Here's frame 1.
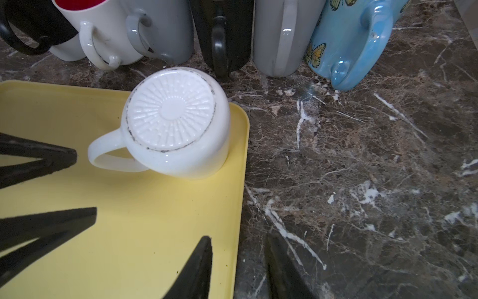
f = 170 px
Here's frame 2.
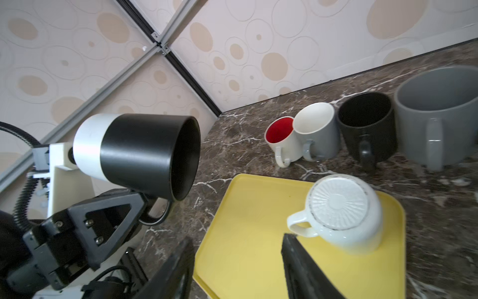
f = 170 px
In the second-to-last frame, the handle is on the left.
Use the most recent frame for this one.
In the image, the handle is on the right.
